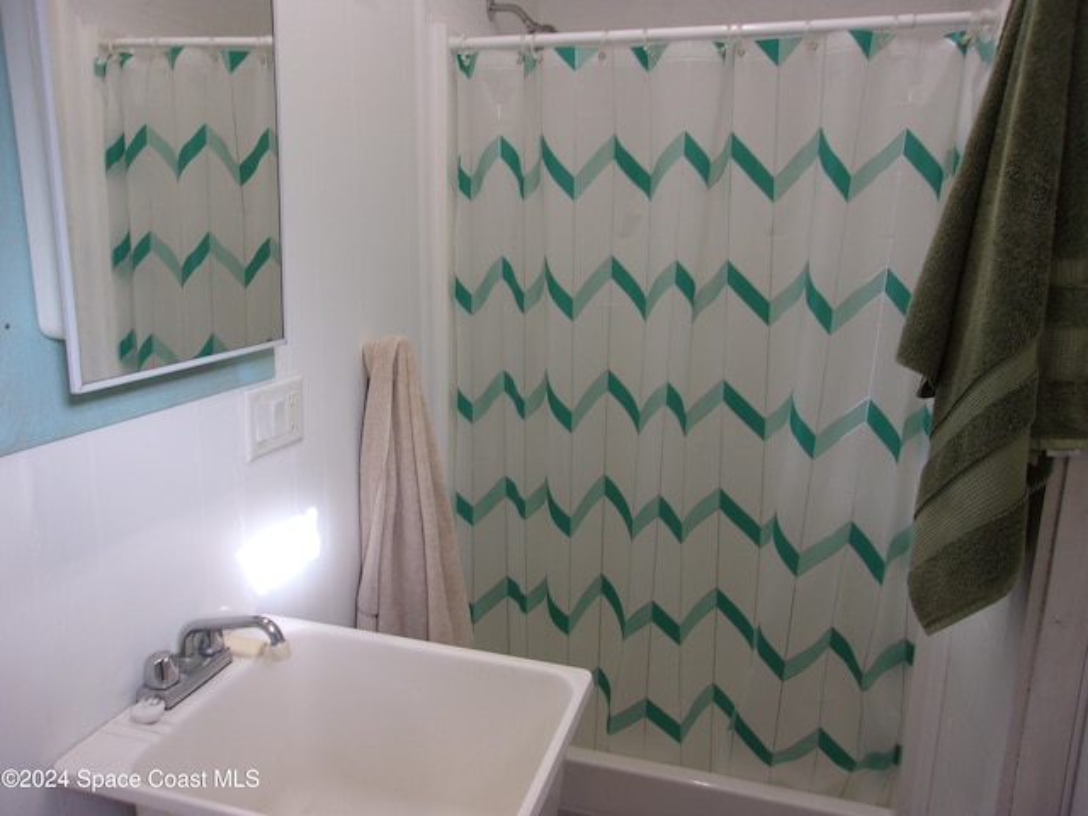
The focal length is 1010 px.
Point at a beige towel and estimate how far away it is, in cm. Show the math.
Position in the image: (407, 510)
Edges: (386, 340), (420, 636)
Span in the image = √((420 - 386)² + (636 - 340)²) = 298 px
Physical span ≈ 57.6 cm
Depth = focal length × physical span / span in the image = 1010 × 57.6 / 298 = 195.2 cm
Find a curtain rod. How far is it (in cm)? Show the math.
Position in the image: (725, 29)
Edges: (449, 45), (1000, 19)
Span in the image = √((1000 - 449)² + (45 - 19)²) = 552 px
Physical span ≈ 105.8 cm
Depth = focal length × physical span / span in the image = 1010 × 105.8 / 552 = 193.6 cm
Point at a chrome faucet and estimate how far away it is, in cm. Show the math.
Position in the image: (201, 657)
Edges: (136, 692), (274, 621)
Span in the image = √((274 - 136)² + (692 - 621)²) = 155 px
Physical span ≈ 22.6 cm
Depth = focal length × physical span / span in the image = 1010 × 22.6 / 155 = 147.3 cm
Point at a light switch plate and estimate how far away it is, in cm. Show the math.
Position in the image: (272, 417)
Edges: (250, 461), (291, 378)
Span in the image = √((291 - 250)² + (461 - 378)²) = 93 px
Physical span ≈ 15.3 cm
Depth = focal length × physical span / span in the image = 1010 × 15.3 / 93 = 166.2 cm
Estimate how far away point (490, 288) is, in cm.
220.3
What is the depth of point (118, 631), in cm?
140.7
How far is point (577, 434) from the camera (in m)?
2.213
